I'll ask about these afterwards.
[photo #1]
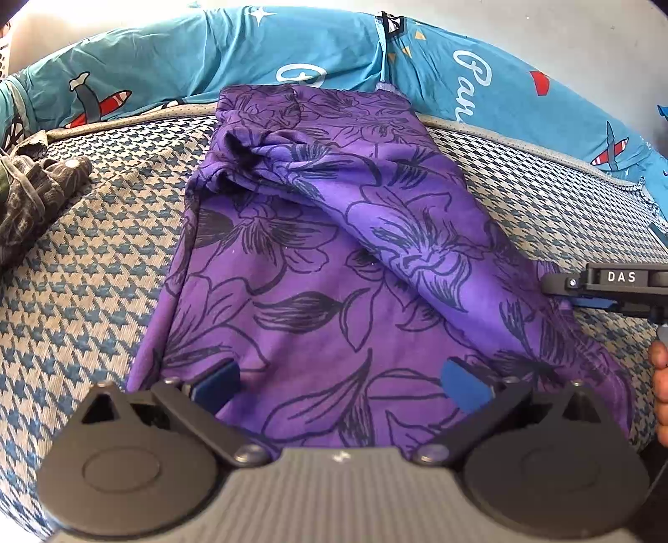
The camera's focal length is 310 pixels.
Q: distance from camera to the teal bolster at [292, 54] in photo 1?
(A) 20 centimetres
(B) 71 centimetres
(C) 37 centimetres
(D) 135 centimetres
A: (C)
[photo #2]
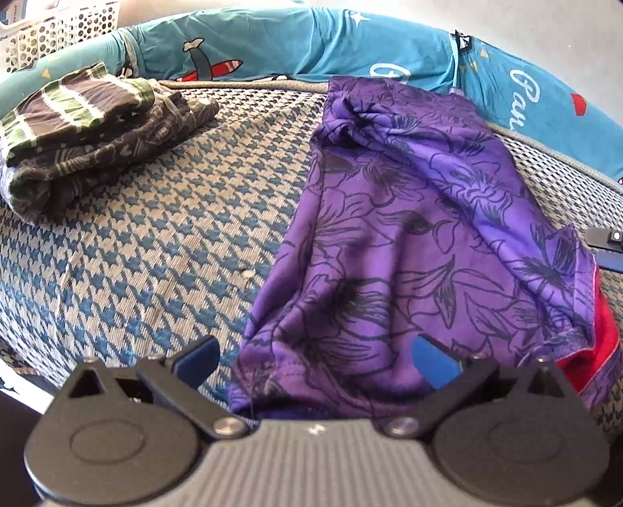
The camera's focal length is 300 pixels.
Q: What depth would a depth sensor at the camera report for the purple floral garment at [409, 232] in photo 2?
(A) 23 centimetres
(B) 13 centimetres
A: (A)
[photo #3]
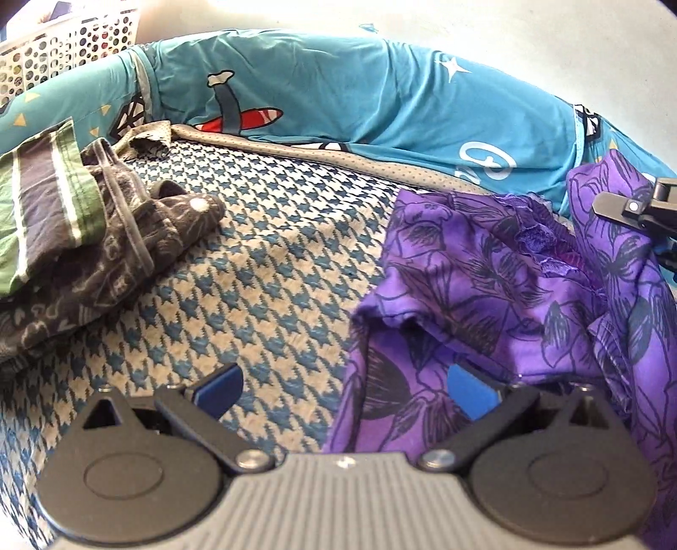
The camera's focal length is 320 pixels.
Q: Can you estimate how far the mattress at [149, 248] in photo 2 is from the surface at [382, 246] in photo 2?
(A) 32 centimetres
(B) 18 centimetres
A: (B)
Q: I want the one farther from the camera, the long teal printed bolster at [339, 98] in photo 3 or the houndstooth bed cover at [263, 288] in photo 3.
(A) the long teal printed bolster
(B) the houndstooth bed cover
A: (A)
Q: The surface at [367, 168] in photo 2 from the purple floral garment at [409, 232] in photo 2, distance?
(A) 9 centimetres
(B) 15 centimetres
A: (A)
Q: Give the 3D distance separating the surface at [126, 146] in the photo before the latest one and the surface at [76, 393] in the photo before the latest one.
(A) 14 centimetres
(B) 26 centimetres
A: (B)
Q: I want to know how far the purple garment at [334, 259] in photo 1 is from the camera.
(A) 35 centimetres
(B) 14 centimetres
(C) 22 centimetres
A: (C)
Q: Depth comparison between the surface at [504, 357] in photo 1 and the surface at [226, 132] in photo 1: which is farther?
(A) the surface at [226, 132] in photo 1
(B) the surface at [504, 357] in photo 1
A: (A)
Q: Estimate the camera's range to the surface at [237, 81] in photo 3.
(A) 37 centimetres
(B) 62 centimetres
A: (A)
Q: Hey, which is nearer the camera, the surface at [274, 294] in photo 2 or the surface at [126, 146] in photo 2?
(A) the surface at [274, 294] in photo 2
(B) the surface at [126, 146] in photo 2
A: (A)
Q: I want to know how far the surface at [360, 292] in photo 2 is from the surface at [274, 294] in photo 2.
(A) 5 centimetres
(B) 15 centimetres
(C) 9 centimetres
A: (A)
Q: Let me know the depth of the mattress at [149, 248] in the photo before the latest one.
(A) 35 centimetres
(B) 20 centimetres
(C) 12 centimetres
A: (B)
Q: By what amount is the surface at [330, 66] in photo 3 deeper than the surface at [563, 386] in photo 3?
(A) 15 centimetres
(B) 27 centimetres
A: (A)
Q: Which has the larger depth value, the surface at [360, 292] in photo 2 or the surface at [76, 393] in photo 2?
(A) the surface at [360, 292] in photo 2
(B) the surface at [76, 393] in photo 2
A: (A)
